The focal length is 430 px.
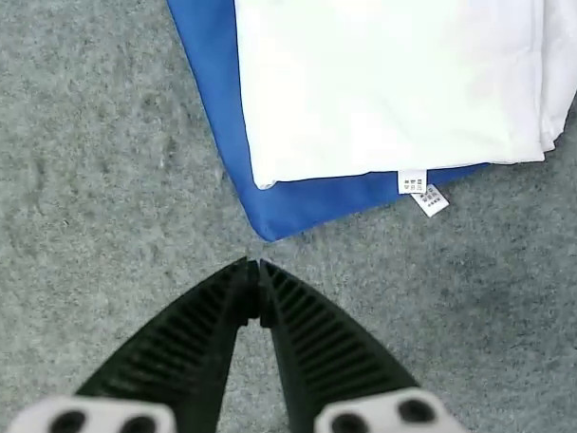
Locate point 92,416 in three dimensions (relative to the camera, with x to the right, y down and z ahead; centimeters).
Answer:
(-3.3, 3.4, 7.3)

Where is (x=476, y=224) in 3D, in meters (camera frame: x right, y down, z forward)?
(0.117, 0.005, 0.269)

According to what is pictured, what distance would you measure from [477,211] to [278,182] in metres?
0.13

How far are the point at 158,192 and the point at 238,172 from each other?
5.8 cm

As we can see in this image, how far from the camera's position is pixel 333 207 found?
24.4 cm

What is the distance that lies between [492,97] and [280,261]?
0.15 metres

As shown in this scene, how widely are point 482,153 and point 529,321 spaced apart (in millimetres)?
129

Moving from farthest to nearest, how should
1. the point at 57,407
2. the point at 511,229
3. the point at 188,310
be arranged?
the point at 511,229 → the point at 188,310 → the point at 57,407

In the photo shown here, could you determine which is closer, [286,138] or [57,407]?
[57,407]

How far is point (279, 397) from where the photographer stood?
289 millimetres

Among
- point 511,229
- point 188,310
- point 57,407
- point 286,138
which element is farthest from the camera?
point 511,229

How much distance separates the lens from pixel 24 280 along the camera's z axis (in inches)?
11.15

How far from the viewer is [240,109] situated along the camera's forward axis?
0.790 ft

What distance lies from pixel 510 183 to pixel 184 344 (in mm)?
236

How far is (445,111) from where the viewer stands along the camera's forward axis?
0.721 feet

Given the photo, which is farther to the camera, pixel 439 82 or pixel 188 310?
pixel 439 82

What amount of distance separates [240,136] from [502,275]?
18.5 centimetres

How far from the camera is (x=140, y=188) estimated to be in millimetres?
269

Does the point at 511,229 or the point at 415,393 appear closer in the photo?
the point at 415,393

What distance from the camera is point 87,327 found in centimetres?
28.7

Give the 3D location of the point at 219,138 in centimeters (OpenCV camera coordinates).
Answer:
(-4.0, -4.5, 24.8)

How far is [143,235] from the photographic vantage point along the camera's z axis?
274 millimetres

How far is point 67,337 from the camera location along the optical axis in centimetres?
28.9
